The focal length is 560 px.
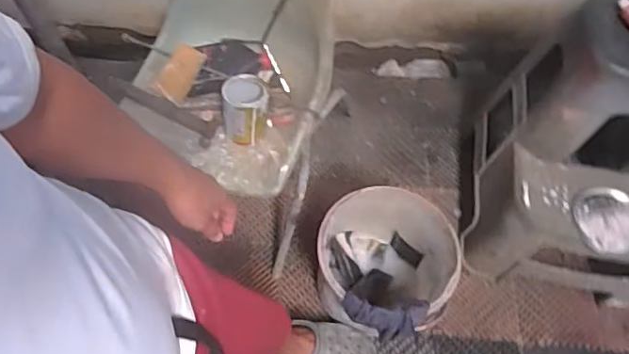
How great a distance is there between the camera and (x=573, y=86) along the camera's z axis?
1.239m

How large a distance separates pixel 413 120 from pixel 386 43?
36.1 centimetres

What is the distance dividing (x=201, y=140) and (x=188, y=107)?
0.394 ft

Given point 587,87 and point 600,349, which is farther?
point 600,349

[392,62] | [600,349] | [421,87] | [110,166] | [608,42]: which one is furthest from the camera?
[392,62]

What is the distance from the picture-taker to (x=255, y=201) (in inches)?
63.21

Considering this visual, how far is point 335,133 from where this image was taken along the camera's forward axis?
5.672ft

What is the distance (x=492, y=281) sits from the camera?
154.5 centimetres

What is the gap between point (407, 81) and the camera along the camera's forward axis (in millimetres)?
1849

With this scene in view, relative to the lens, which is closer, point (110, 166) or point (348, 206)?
point (110, 166)

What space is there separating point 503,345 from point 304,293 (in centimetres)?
50.4

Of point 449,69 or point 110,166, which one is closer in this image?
point 110,166

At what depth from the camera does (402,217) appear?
1380mm

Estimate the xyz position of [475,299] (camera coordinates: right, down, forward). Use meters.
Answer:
(0.403, 0.312, 1.533)

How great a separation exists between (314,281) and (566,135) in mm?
686

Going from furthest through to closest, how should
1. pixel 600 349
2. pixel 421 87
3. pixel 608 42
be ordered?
pixel 421 87
pixel 600 349
pixel 608 42

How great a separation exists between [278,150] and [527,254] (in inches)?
24.58

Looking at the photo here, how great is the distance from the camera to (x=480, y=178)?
1.515 m

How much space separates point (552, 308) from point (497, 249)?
0.827 ft

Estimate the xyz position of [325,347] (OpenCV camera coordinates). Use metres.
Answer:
(0.020, 0.397, 1.349)

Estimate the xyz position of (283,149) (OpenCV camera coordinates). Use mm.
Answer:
(-73, -65, 1304)

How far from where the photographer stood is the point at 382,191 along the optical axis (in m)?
1.330

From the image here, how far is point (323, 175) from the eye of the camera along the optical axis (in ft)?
5.471
